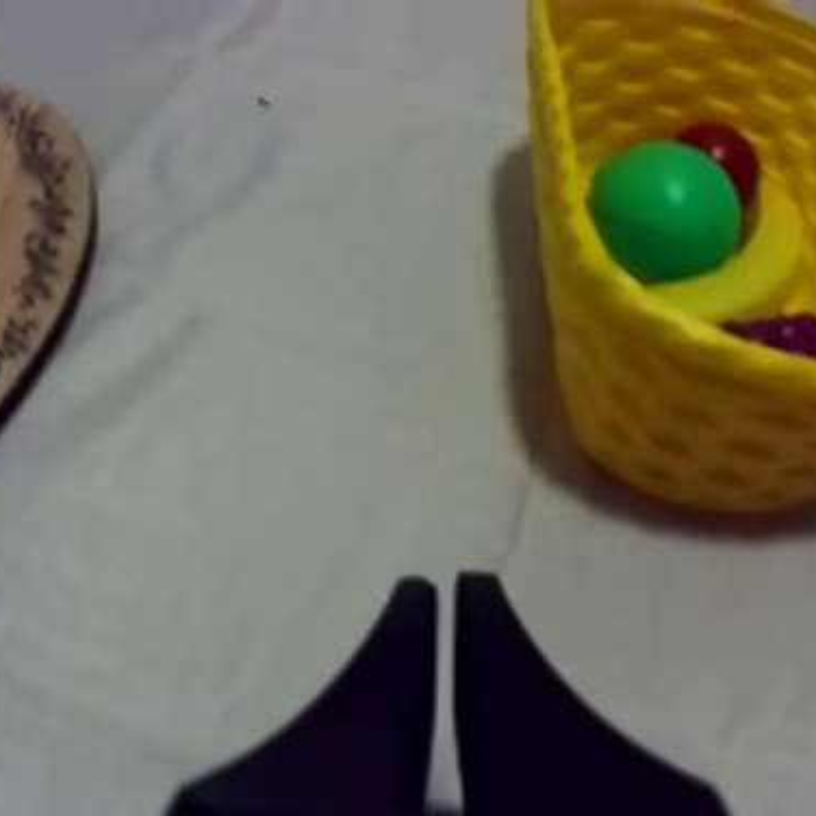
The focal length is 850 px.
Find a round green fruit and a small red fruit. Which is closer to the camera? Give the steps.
Round green fruit: at (669, 209), depth ~ 32.7 cm
Small red fruit: at (723, 155), depth ~ 36.9 cm
Comparison: 32.7 < 36.9
Closer: round green fruit
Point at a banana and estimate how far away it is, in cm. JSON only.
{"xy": [760, 263], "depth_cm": 34.6}
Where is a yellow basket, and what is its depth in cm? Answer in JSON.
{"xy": [706, 413], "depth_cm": 24.2}
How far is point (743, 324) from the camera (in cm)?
33.2
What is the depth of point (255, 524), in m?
0.283
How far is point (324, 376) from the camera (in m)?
0.321
